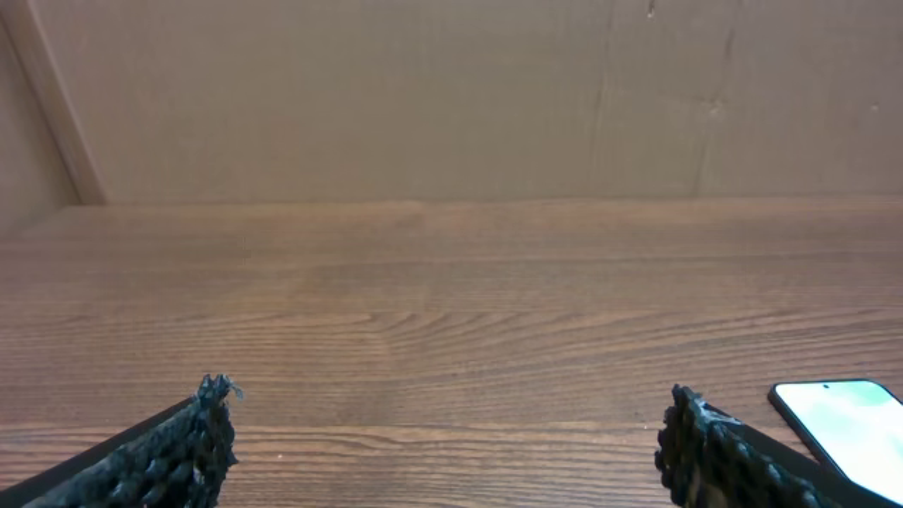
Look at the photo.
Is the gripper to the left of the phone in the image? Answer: yes
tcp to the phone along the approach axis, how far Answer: ~14.6 cm
